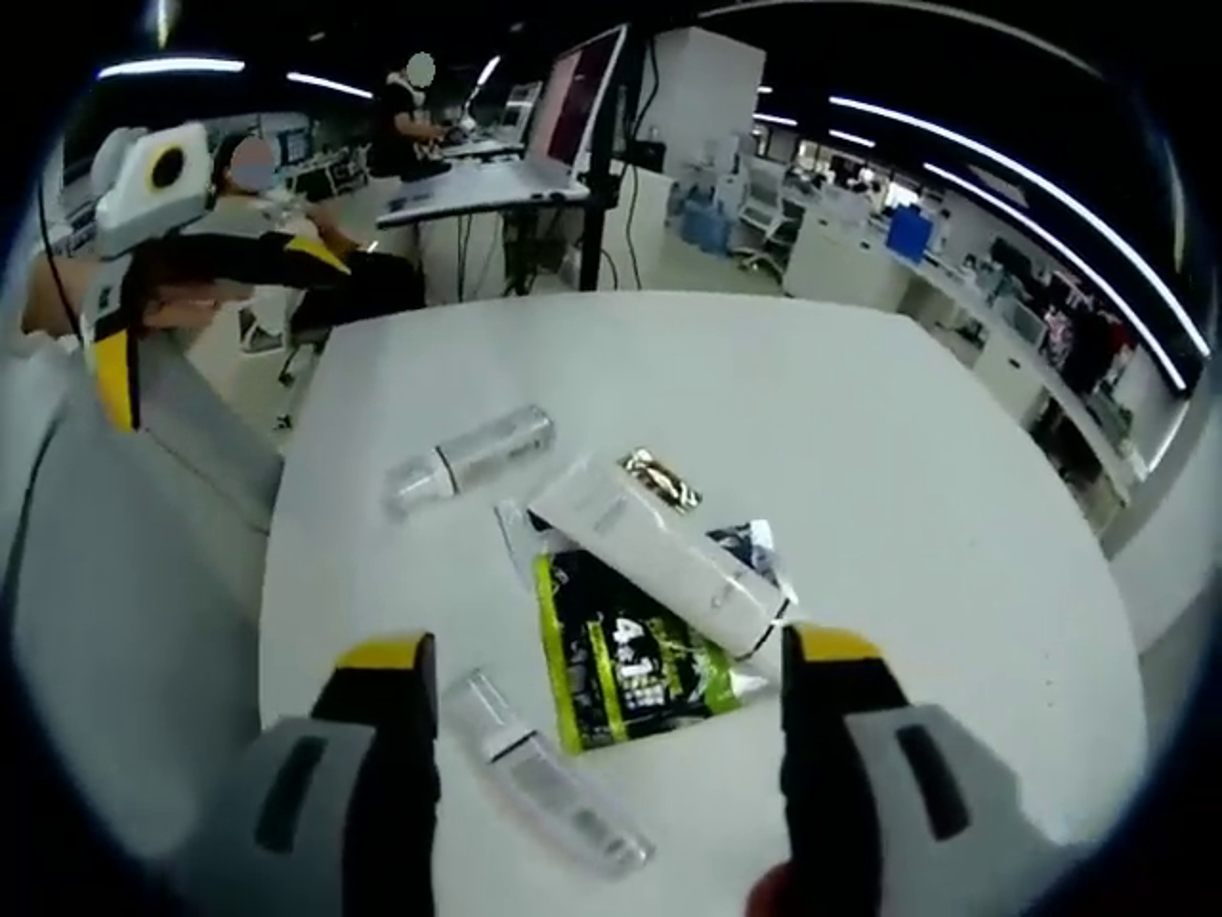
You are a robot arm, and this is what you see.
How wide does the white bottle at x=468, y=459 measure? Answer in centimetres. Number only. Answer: 3.6
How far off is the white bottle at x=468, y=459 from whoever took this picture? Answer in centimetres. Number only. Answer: 24.7
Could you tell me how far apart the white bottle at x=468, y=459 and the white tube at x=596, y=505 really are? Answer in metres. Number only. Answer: 0.088
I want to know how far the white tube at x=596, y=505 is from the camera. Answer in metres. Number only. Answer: 0.234
